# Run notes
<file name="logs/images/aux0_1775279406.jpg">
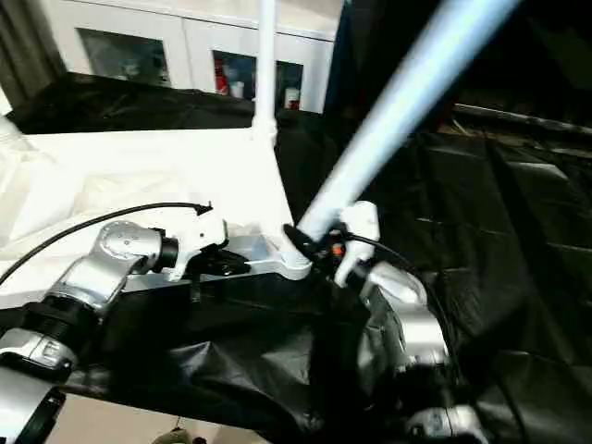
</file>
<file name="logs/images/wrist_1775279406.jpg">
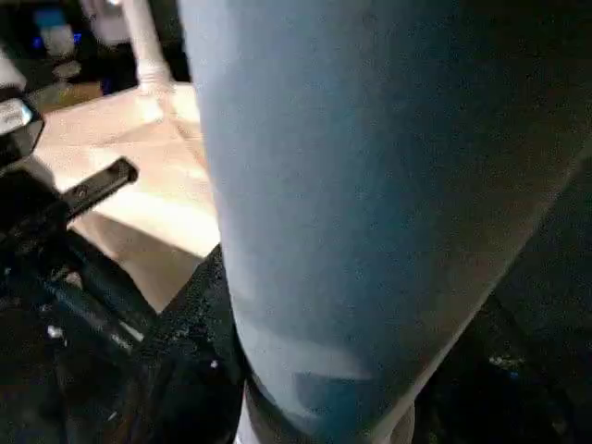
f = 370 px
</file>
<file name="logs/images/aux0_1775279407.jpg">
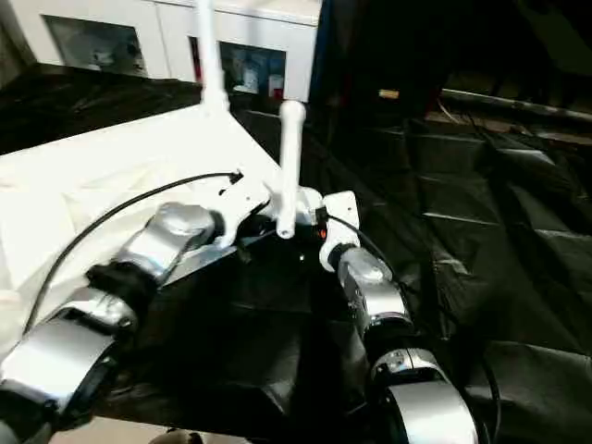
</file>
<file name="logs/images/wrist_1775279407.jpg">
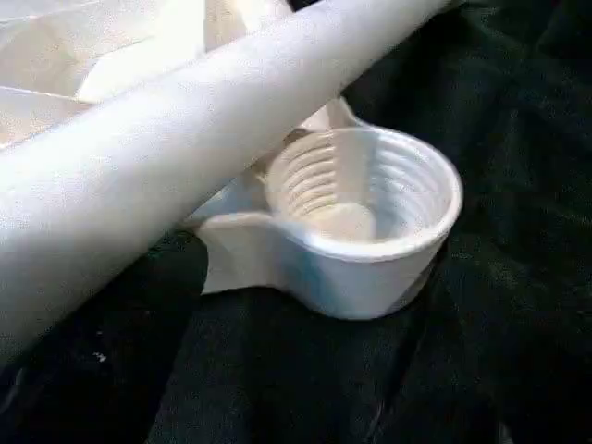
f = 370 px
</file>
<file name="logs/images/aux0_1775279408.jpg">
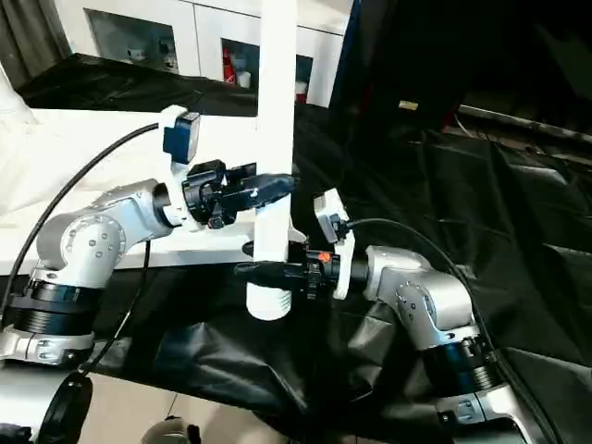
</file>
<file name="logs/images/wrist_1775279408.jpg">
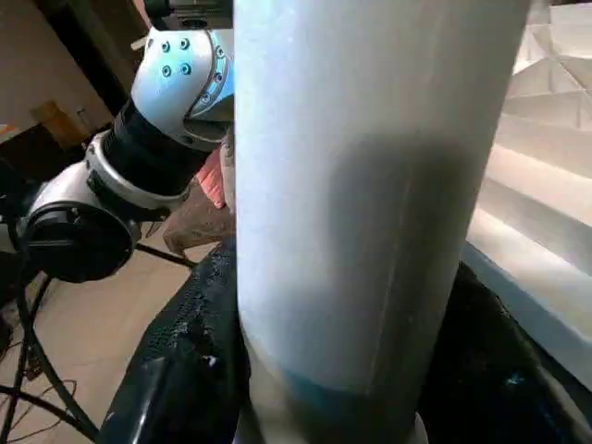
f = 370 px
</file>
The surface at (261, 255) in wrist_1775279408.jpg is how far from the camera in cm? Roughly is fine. 6 cm
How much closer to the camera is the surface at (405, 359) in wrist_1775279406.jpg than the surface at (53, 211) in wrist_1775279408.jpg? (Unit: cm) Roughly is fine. 21 cm
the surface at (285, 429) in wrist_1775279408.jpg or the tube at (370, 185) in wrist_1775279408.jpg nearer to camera the tube at (370, 185) in wrist_1775279408.jpg
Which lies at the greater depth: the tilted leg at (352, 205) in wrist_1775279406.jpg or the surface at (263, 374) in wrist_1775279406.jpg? the surface at (263, 374) in wrist_1775279406.jpg
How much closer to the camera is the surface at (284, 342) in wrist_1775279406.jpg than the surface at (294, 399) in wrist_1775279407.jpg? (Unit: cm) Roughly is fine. 4 cm
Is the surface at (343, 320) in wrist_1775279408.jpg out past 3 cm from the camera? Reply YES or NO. YES
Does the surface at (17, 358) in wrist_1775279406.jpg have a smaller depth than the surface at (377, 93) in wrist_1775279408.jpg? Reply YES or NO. NO
